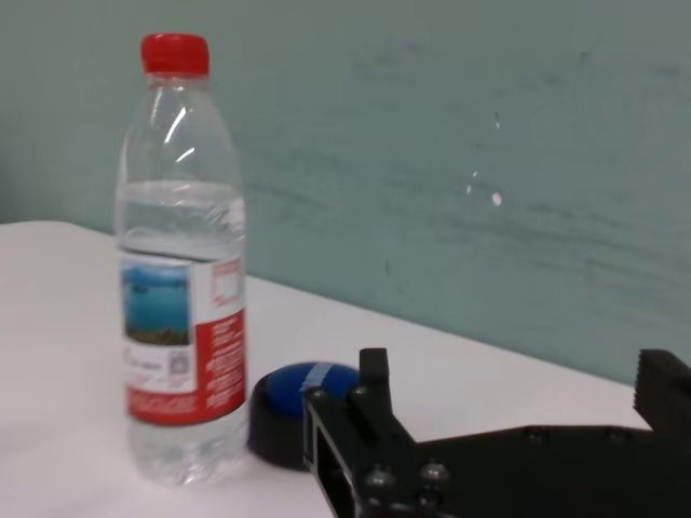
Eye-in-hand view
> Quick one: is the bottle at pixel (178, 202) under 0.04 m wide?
no
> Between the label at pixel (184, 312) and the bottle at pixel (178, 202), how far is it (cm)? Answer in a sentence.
In the real scene, the bottle at pixel (178, 202) and the label at pixel (184, 312) are separated by 5.3 cm, point to point.
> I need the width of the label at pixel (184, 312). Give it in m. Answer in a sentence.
Side to side, the width of the label at pixel (184, 312) is about 0.058 m.
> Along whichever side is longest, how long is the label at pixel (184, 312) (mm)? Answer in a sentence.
Measured end to end, the label at pixel (184, 312) is approximately 84 mm.
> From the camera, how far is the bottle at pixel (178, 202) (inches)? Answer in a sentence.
The bottle at pixel (178, 202) appears at a camera distance of 12.2 in.
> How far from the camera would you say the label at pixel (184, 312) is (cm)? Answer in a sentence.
From where the picture was taken, the label at pixel (184, 312) is about 31.7 cm away.
